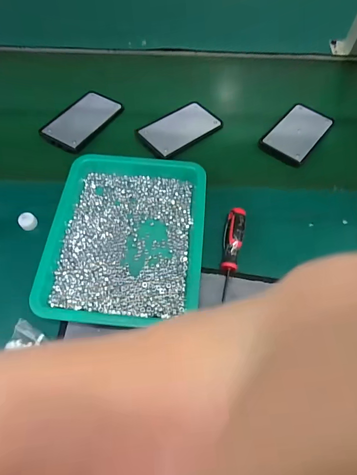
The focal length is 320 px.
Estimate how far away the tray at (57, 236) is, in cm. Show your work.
Endpoints: (45, 244), (202, 244)
Actual size ≈ 19.4 cm
Apparent size = 202 - 45 = 157 px
Depth = focal length · actual size / apparent size = 320 · 19.4 / 157 = 39.5 cm
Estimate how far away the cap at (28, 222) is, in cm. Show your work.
Endpoints: (17, 221), (37, 221)
Actual size ≈ 2.6 cm
Apparent size = 37 - 17 = 20 px
Depth = focal length · actual size / apparent size = 320 · 2.6 / 20 = 41.6 cm
